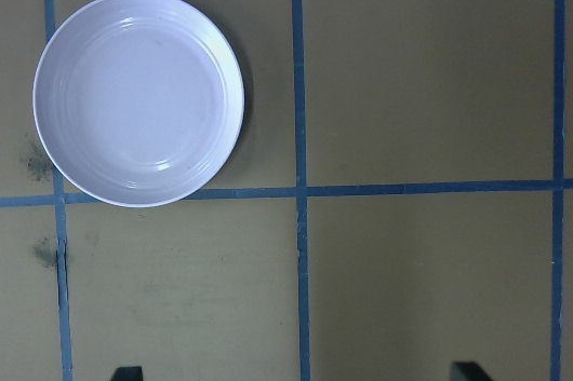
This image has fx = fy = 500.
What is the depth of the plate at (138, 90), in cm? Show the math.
True size ≈ 19.7 cm
Edges: (34, 99), (243, 99)
Size in pixels = 243 - 34 = 209 px
Depth = focal length * true size / size in pixels = 500 * 19.7 / 209 = 47.1 cm
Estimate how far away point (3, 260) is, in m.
0.505
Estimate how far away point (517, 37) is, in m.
0.463
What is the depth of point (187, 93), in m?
0.482
